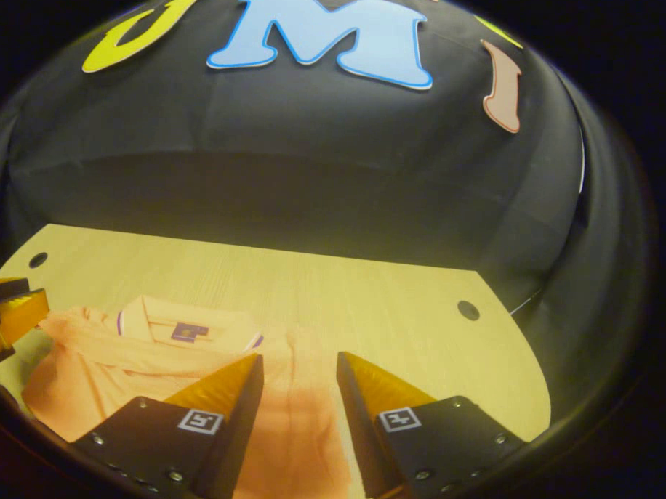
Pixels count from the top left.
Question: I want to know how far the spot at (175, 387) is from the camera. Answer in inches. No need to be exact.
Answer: 6

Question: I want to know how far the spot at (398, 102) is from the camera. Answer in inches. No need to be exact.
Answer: 11

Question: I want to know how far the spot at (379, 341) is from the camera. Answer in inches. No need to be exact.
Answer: 11

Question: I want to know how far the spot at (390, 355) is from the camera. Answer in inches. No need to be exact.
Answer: 10

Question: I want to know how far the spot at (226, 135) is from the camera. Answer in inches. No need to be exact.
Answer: 11

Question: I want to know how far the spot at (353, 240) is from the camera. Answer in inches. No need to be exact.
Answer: 16

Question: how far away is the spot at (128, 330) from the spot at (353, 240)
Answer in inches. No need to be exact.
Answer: 15

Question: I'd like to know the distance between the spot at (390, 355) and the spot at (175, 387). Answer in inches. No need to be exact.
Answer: 10

